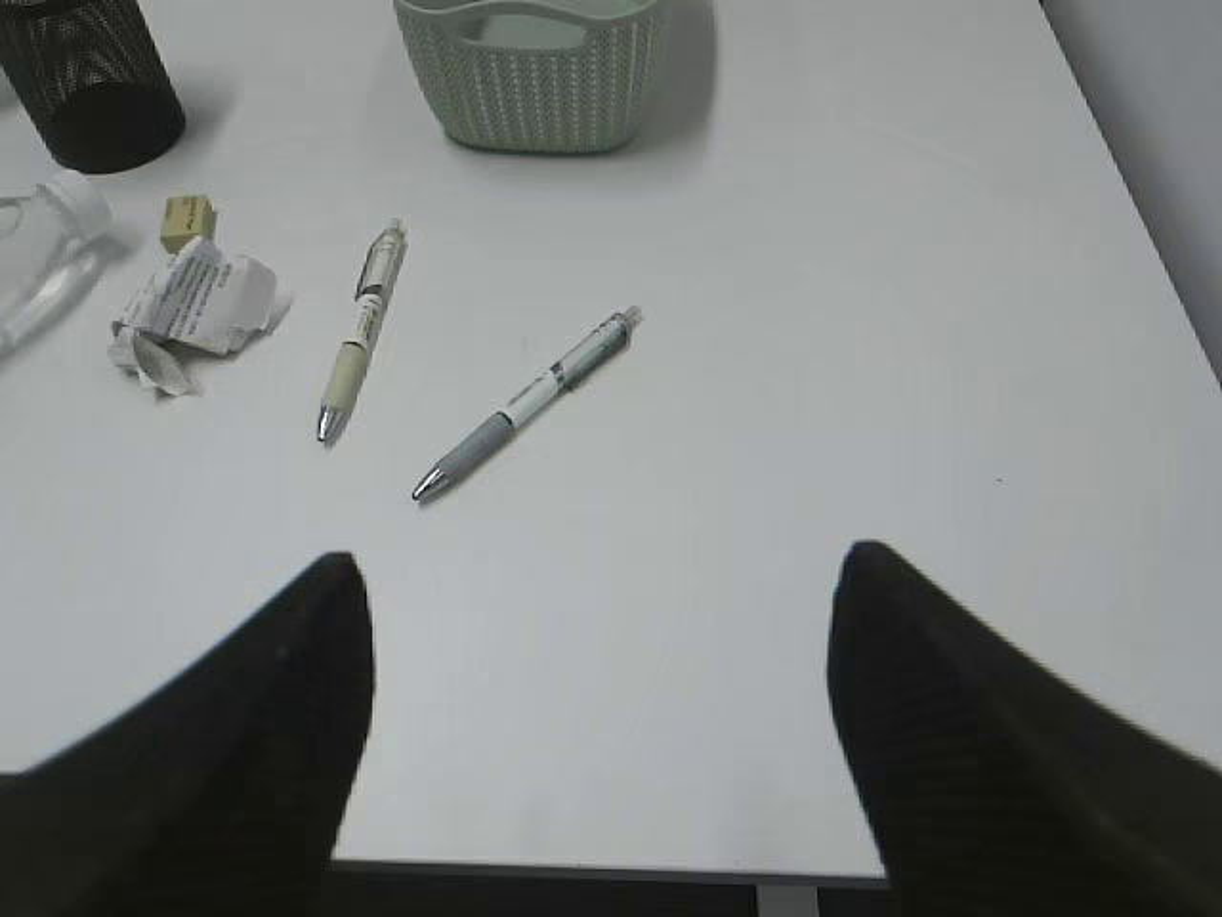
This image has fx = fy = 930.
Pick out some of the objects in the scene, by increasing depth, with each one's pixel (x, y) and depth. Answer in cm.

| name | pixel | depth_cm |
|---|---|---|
| crumpled white paper | [205, 298] | 43.1 |
| gray pen | [613, 335] | 43.9 |
| clear plastic bottle | [44, 234] | 46.2 |
| gray pen | [384, 258] | 47.3 |
| green plastic basket | [512, 75] | 48.4 |
| small yellow box | [186, 218] | 48.8 |
| black mesh cup | [90, 77] | 49.9 |

